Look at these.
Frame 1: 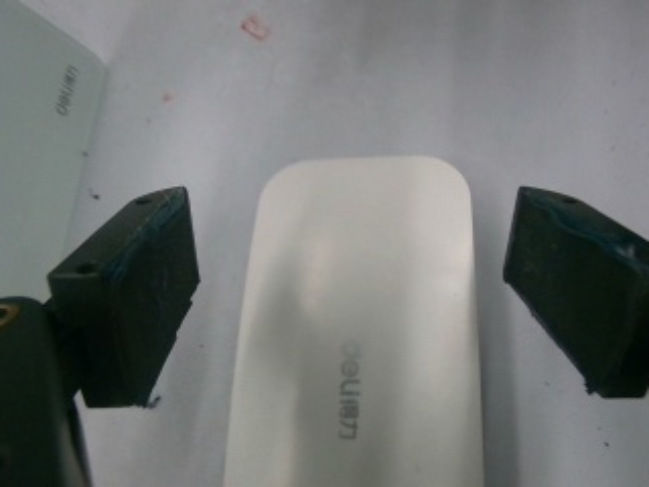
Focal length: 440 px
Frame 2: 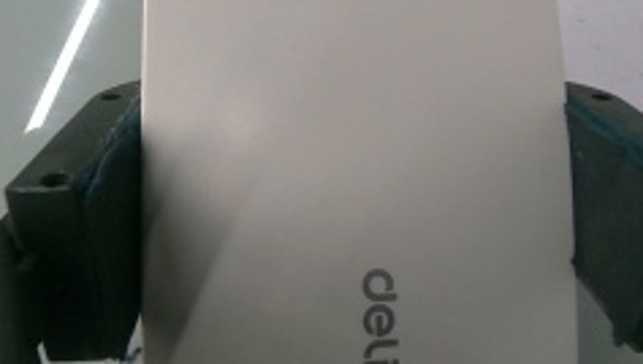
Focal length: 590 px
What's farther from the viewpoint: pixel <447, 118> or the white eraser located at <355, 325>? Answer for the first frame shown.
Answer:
Pixel <447, 118>
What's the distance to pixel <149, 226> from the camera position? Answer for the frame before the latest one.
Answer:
3.1 inches
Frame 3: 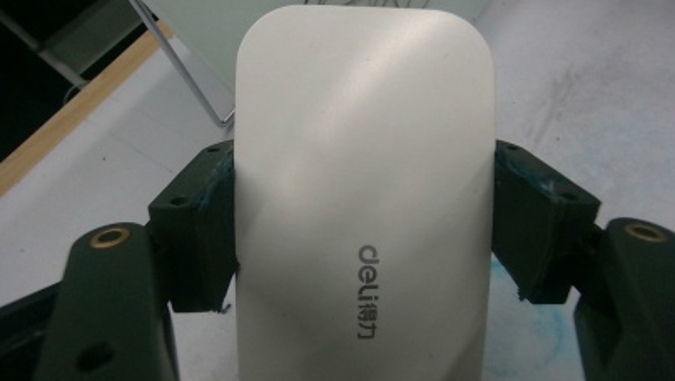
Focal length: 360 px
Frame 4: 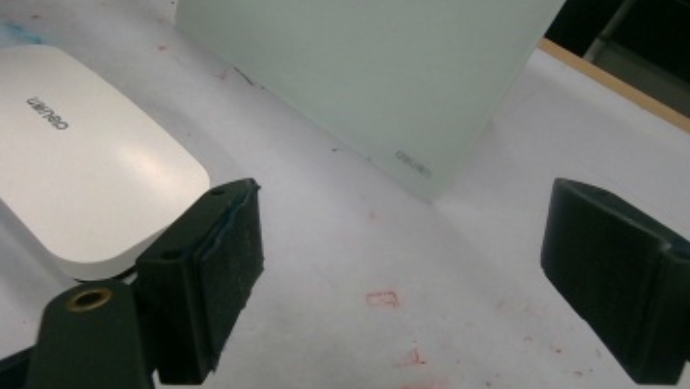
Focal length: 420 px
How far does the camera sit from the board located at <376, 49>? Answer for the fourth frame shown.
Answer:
8.3 inches
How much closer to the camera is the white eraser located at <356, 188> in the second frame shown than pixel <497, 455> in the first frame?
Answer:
1.6 inches
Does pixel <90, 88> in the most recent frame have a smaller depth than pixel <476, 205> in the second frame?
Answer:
No
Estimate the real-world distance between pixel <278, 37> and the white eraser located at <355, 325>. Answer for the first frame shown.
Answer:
5.0 inches
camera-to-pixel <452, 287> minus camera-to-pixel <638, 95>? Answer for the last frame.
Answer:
-8.6 inches
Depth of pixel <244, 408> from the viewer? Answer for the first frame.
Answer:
4.3 inches
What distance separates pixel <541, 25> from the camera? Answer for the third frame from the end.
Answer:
3.2 inches
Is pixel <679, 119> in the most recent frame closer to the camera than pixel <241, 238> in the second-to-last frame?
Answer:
No
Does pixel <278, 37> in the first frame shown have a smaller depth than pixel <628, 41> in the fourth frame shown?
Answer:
Yes
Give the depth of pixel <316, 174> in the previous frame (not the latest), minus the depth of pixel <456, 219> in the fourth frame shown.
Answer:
-5.6 inches
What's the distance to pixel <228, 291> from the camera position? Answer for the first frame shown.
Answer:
5.9 inches
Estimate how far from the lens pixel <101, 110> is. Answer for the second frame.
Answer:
3.2 inches
